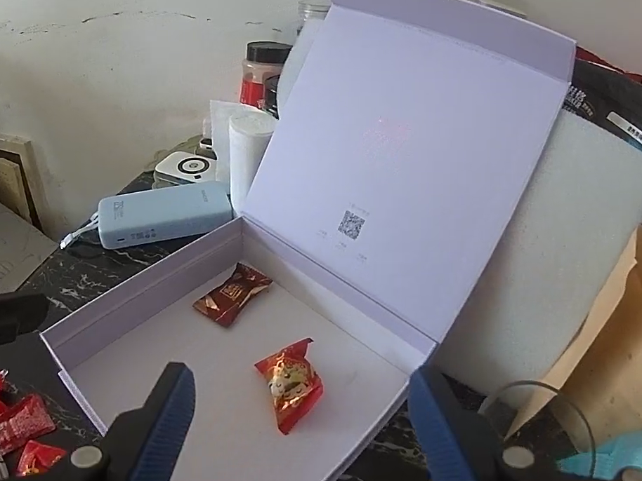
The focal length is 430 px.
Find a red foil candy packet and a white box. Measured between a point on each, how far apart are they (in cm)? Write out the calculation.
Red foil candy packet: at (293, 381), depth ~ 31.4 cm
White box: at (426, 102), depth ~ 31.3 cm
Gap in the image plane ~ 23.7 cm
Depth gap = 31.4 - 31.3 = 0.1 cm
Distance = sqrt(gap in the image plane**2 + depth gap**2) = sqrt(23.7**2 + 0.1**2) = 23.7 cm
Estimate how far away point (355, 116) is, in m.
0.346
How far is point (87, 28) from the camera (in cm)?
59.1
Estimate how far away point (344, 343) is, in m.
0.382
